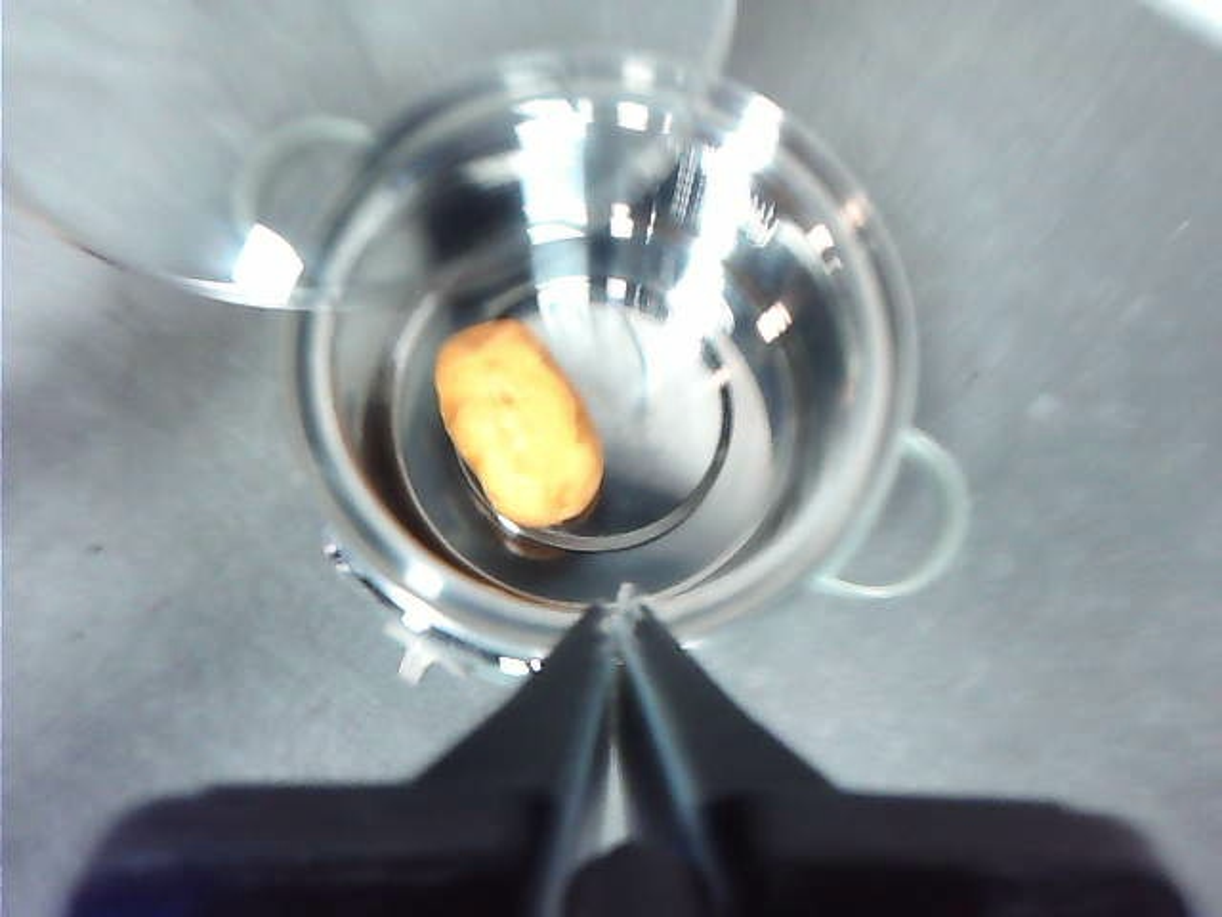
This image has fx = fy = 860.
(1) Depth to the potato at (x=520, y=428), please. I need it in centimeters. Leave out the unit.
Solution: 34.3
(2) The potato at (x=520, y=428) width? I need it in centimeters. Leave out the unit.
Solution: 5.4
